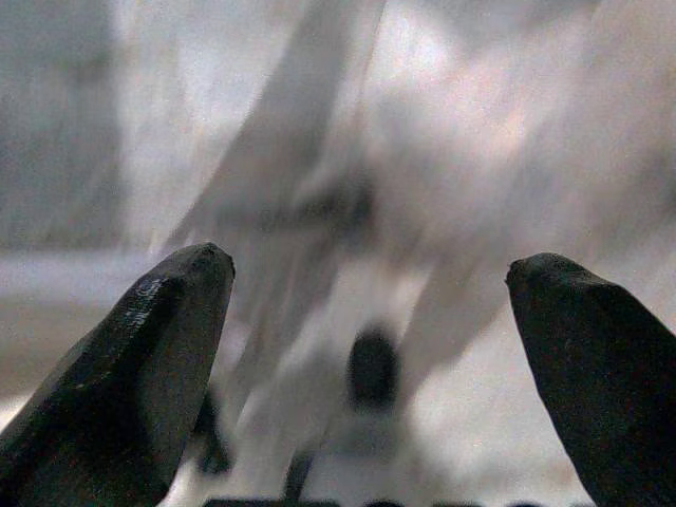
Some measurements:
**Question:** Give the 3D distance separating point [614, 296] and point [227, 479]. I need it in millimeters. Format: JSON
**Answer:** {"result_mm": 693}

**Question:** Give the 3D distance separating point [532, 326] and point [171, 70]. I need it in millimeters. Format: JSON
**Answer:** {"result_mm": 764}

**Question:** Give the 3D distance separating point [397, 70] and point [198, 74]. I need it in millimeters. Format: JSON
**Answer:** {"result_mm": 323}

**Question:** Which is nearest the camera out of point [198, 74] and point [532, 326]? Format: JSON
**Answer:** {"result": "point [532, 326]"}

**Question:** Which one is closer up, point [614, 296] or point [171, 70]? Format: JSON
**Answer:** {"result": "point [614, 296]"}

**Question:** How far into the scene is point [306, 434], counting from the camera, in millimeters? Format: JSON
**Answer:** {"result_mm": 634}

